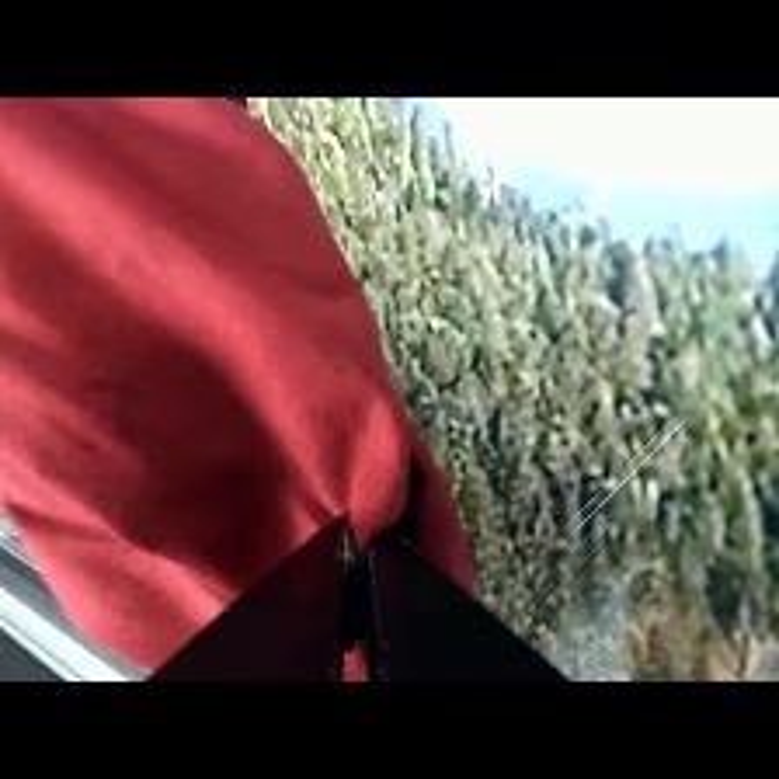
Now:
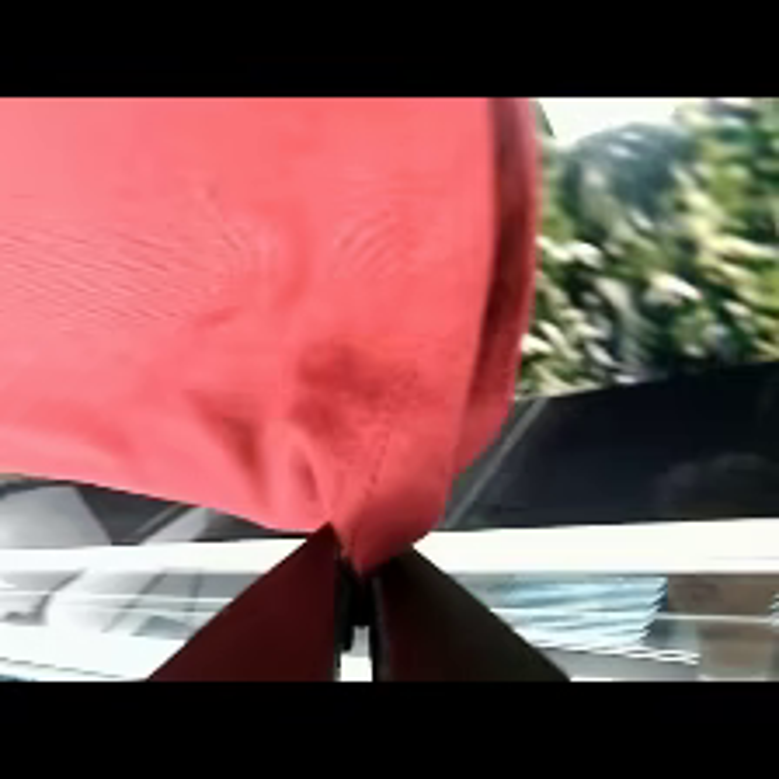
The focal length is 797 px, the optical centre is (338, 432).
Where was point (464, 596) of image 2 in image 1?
on the gripper
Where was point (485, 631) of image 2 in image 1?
on the gripper
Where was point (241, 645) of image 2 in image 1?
on the gripper
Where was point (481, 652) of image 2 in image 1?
on the gripper
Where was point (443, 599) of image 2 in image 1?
on the gripper
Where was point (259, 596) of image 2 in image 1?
on the gripper
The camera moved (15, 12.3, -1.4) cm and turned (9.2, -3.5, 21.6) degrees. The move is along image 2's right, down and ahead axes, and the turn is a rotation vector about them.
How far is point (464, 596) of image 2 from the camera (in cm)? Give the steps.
Match in image 1: it moves with the camera, so can't triangulate
Depth by eye ≈ 15.1 cm
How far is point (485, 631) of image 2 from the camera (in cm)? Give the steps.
Match in image 1: it moves with the camera, so can't triangulate
Depth by eye ≈ 13.5 cm
